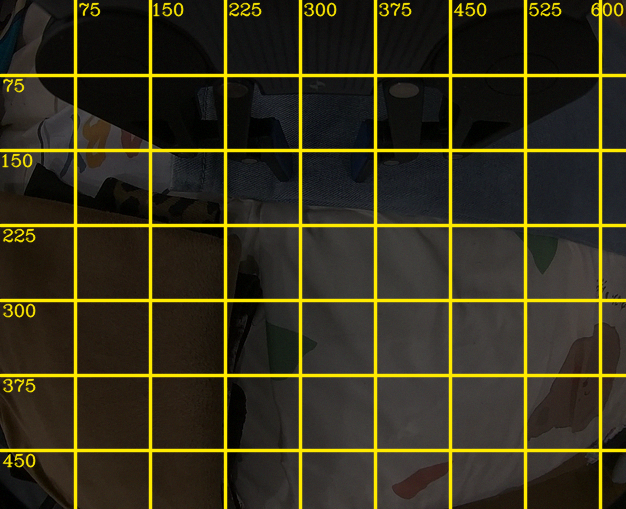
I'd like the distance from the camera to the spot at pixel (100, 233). Roughly 0.117 m
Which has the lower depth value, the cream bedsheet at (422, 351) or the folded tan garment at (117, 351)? The folded tan garment
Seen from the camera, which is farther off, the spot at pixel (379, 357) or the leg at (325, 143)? The spot at pixel (379, 357)
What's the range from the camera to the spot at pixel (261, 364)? Roughly 0.172 m
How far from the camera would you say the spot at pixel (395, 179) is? Roughly 0.151 m
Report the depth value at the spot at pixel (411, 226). Roughly 0.159 m
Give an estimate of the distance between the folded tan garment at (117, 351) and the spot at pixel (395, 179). Roughly 0.164 m
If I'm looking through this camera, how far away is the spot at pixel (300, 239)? Roughly 0.157 m
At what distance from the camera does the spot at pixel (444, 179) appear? Roughly 0.151 m
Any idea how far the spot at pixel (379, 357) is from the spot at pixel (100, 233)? Roughly 0.179 m
